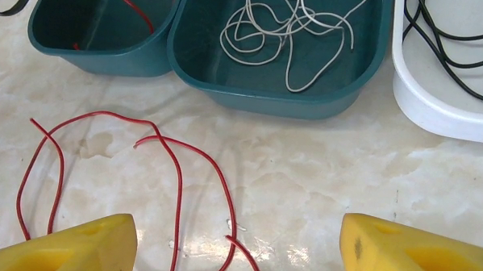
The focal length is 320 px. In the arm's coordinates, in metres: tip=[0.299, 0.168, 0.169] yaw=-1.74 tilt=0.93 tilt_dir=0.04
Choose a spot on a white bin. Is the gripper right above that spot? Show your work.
White bin: pixel (438, 118)
Going straight down, the gripper lands at: (295, 249)
Gap right in the image ≈ 0.104 m
Gap up in the image ≈ 0.076 m
Image right, in the arm's axes = (cos(yaw), sin(yaw)) = (cos(-1.74), sin(-1.74)) = (-0.168, -0.986)
Image up, in the arm's axes = (-sin(yaw), cos(yaw)) = (0.986, -0.168)
Move = gap right * image right + gap up * image up = 0.104 * (-0.168, -0.986) + 0.076 * (0.986, -0.168) = (0.057, -0.115) m
New position = tip + move = (0.299, 0.168) + (0.057, -0.115) = (0.356, 0.053) m
Distance to move = sqrt(0.057^2 + (-0.115)^2) = 0.128 m
Lined up (within 0.02 m)? 0.128 >= 0.02, so no
